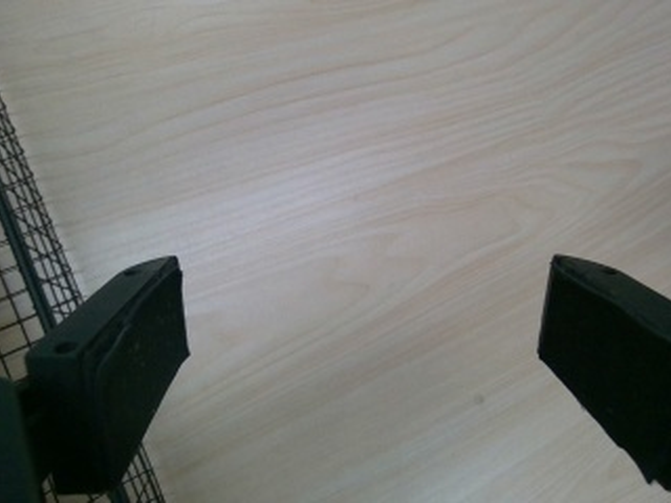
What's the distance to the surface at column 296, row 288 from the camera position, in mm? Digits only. 252
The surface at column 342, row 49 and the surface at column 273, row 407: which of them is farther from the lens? surface at column 342, row 49
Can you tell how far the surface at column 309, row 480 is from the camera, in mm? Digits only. 235
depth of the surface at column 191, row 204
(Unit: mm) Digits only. 243
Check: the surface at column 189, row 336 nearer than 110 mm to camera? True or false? false
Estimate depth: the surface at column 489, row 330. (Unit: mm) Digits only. 281
